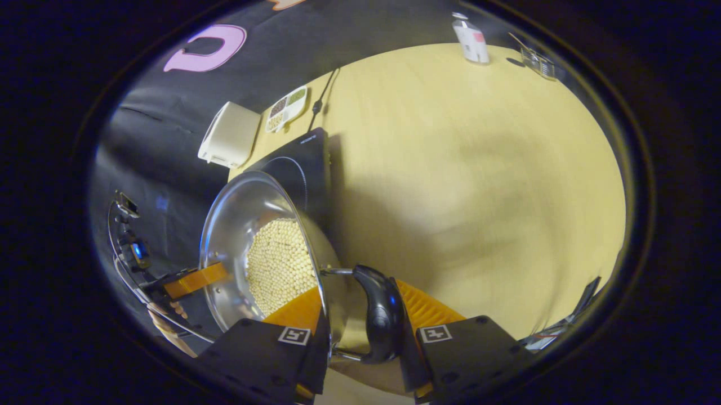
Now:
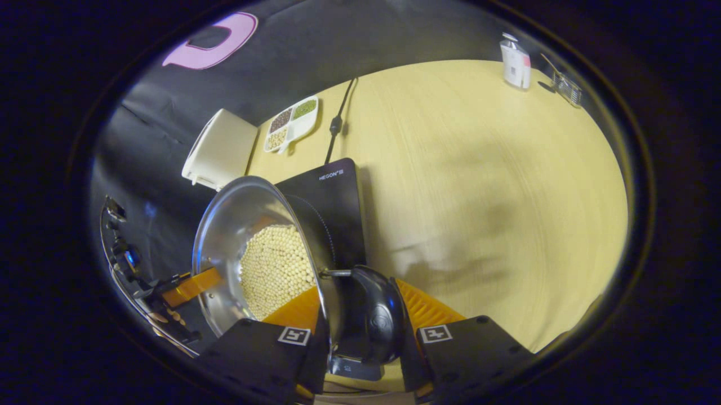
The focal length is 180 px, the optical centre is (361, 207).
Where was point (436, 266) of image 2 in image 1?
[384, 202]
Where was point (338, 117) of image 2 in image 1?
[319, 100]
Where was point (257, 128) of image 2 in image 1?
[260, 114]
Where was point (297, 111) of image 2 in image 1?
[291, 98]
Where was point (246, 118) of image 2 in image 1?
[250, 108]
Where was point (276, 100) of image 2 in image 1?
[273, 91]
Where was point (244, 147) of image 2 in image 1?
[250, 130]
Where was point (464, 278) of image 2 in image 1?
[408, 212]
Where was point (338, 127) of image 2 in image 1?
[318, 108]
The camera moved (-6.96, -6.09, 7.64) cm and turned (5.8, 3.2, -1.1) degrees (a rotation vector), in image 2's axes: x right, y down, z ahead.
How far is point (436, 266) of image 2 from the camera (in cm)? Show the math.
Same point in image 1: (384, 202)
Lens distortion: too large to triangulate
Estimated depth ~ 18.9 cm
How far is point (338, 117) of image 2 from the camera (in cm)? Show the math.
Same point in image 1: (319, 100)
Lens distortion: too large to triangulate
Estimated depth ~ 28.1 cm
